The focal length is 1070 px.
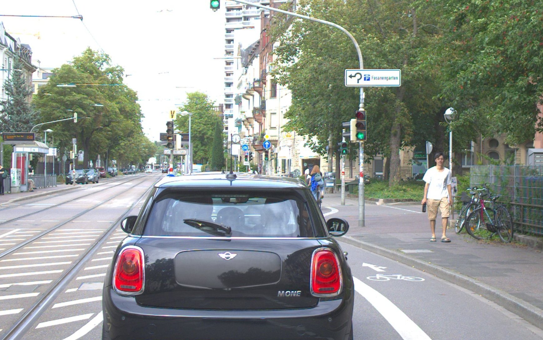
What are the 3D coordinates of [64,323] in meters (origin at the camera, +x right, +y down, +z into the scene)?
(-2.04, 1.51, 10.59)

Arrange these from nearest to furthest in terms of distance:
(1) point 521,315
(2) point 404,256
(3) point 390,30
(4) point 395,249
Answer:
(1) point 521,315
(2) point 404,256
(4) point 395,249
(3) point 390,30

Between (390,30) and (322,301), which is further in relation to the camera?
(390,30)

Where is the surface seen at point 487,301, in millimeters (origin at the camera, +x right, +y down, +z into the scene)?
(2556, 1547, 12719)

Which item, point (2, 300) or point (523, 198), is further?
point (523, 198)

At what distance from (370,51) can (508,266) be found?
108 ft

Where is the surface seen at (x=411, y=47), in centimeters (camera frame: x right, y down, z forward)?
(642, -558, 4936)

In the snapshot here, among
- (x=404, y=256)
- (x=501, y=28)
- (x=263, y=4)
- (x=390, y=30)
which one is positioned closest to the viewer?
(x=501, y=28)

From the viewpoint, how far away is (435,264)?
16.6 m

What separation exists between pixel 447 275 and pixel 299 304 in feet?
29.3

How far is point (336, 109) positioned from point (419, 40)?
15.9 feet

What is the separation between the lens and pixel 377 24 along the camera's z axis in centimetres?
5033

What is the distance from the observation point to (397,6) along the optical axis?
163ft

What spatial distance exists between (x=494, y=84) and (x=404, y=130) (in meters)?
34.6

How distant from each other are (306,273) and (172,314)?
0.87 metres

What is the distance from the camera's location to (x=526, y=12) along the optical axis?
14.7 meters

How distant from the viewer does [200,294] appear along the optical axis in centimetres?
670

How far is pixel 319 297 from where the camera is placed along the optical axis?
643 centimetres

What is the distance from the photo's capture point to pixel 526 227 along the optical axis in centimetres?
2067

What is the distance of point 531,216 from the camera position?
798 inches

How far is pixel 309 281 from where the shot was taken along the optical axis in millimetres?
6627

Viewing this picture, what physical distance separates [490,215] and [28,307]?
11761 mm

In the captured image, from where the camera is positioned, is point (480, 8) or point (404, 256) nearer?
point (480, 8)
